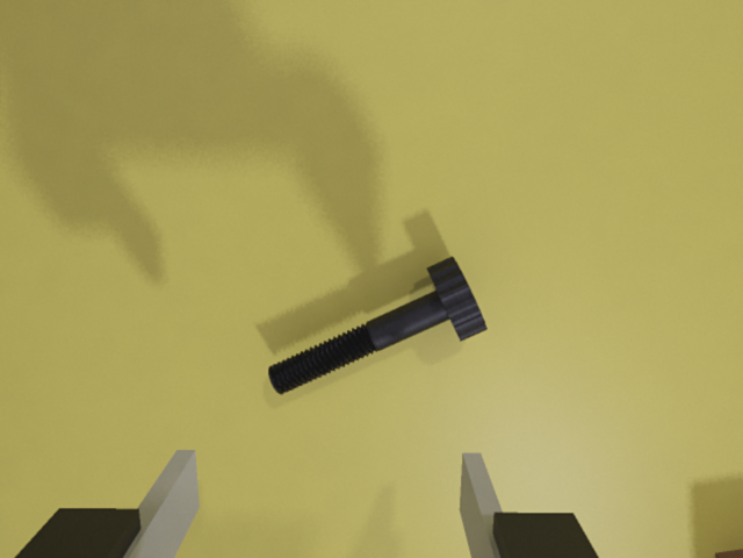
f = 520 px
In the left-right direction, the spot at [448, 528] is displaced from the claw by four centimetres to the right.
In the left-right direction, the spot at [51, 262] is displaced from the claw by nine centimetres to the left.
Getting the TCP in line with the spot at [317, 274] takes one centimetre to the left and four centimetres up.
Relative to the end effector, the bolt @ [388, 329] falls on the right.
On the wrist cam picture, the spot at [448, 528] is away from where the fingers aim, vertically, by six centimetres down.
The approach-axis offset between the TCP and the spot at [51, 262] is five centimetres.
